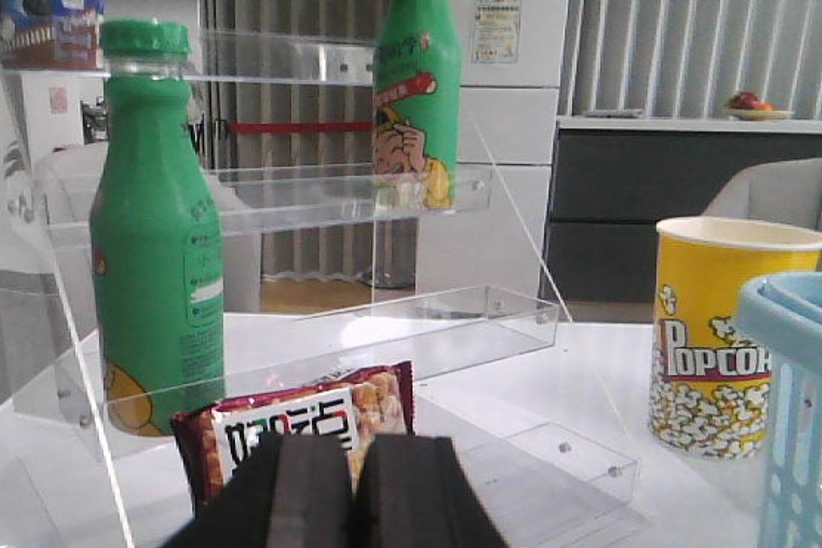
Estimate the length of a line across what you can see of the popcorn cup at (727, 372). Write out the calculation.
Actual size ≈ 19.9 cm
Opposite edges: (718, 459), (743, 221)
Size in the image = √((743 − 718)² + (459 − 221)²) = 239 px
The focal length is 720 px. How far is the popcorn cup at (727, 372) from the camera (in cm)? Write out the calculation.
Distance = focal length × actual size ÷ size in the image = 720 × 19.9 ÷ 239 = 59.9 cm
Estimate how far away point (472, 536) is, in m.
0.087
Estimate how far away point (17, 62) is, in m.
0.443
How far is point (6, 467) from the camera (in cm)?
55.6
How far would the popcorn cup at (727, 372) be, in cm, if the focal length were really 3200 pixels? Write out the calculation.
Distance = focal length × actual size ÷ size in the image = 3200 × 19.9 ÷ 239 = 266.4 cm
